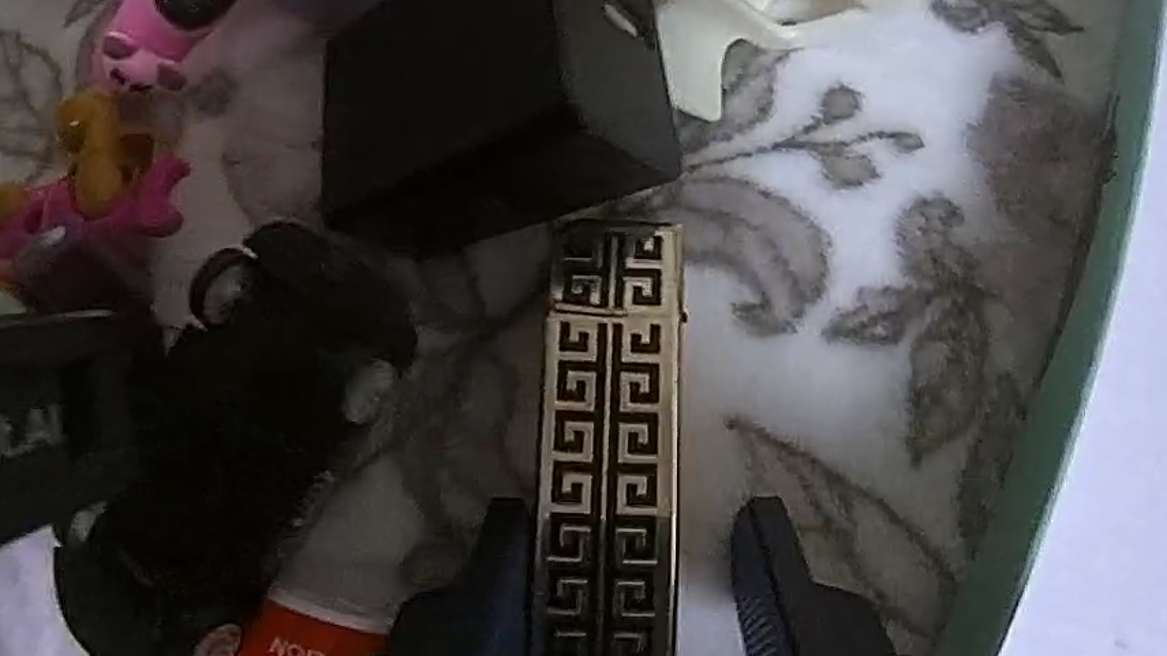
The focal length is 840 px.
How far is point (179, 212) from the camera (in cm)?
14.8
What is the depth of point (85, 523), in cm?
9.5
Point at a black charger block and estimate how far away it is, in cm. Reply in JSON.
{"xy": [501, 94], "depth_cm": 10.6}
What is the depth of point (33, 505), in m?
0.06
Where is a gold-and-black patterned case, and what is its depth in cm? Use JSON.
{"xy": [608, 476], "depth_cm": 11.5}
